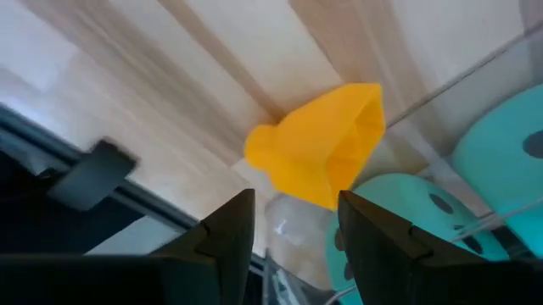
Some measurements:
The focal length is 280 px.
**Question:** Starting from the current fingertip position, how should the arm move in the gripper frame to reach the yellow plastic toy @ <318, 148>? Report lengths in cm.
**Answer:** Right 1.2 cm, up 1.2 cm, forward 2.8 cm

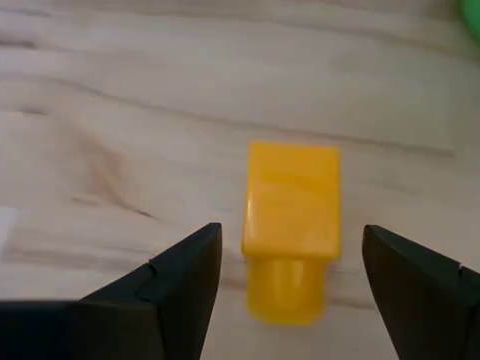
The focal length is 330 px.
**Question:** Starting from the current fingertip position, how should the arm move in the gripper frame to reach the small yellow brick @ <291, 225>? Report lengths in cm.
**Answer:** Left 0.1 cm, up 0.4 cm, back 0.0 cm

